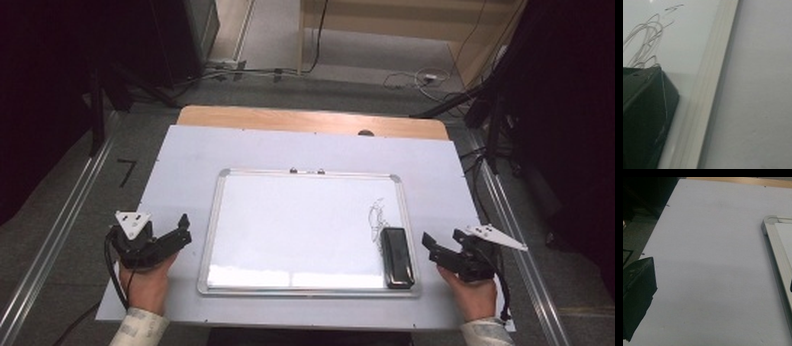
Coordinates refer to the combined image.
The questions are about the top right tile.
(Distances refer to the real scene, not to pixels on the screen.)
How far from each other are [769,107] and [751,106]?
0.013 metres

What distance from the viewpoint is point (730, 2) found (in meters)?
0.220

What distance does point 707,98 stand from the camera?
0.170 metres

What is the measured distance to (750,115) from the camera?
16.7cm

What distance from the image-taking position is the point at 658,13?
23.4 centimetres

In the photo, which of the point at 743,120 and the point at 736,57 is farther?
the point at 736,57

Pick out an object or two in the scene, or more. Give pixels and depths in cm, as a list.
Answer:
- scribble (642, 36): 22.1 cm

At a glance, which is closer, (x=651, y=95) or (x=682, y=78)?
(x=651, y=95)

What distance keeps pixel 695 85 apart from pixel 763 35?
7.4 cm

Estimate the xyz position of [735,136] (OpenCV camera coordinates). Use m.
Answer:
(0.019, 0.034, 0.161)

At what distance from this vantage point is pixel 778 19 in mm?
209

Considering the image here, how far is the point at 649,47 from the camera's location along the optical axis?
0.697 feet

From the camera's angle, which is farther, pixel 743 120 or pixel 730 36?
pixel 730 36

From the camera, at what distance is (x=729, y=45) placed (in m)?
0.202

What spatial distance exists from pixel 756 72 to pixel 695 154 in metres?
0.077

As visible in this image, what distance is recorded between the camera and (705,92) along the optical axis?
0.567 feet

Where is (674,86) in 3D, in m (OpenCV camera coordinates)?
(-0.023, 0.002, 0.180)

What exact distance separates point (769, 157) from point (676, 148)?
2.27 inches
